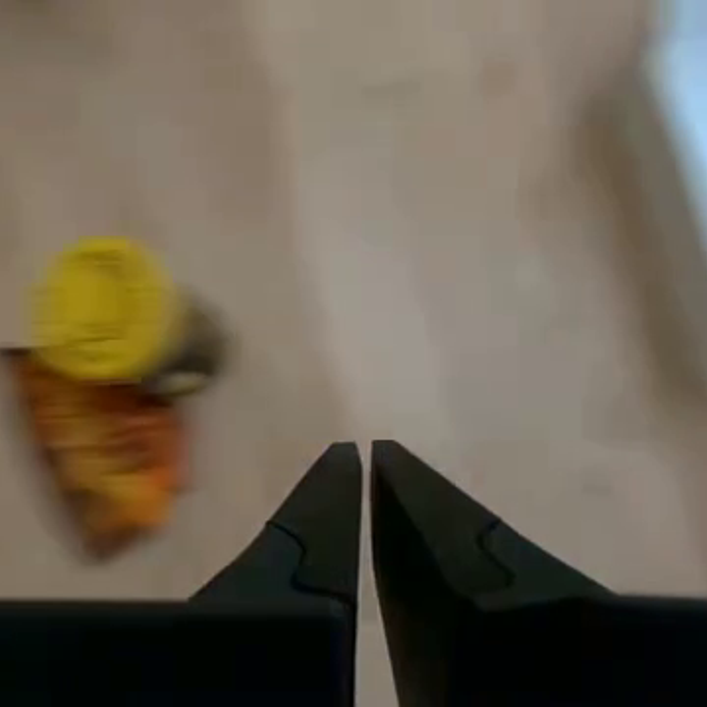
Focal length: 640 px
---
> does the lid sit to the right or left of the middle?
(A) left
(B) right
A
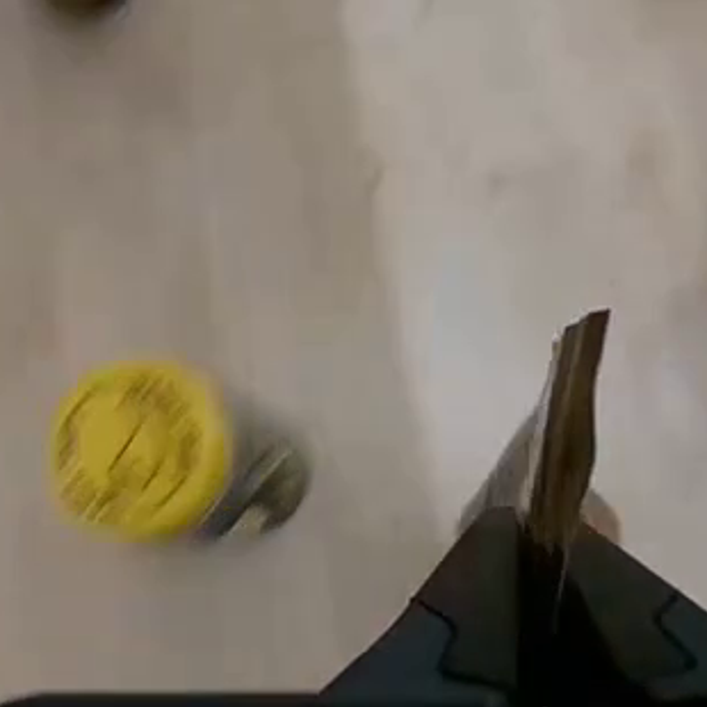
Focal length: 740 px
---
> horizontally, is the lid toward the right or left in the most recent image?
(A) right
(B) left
B
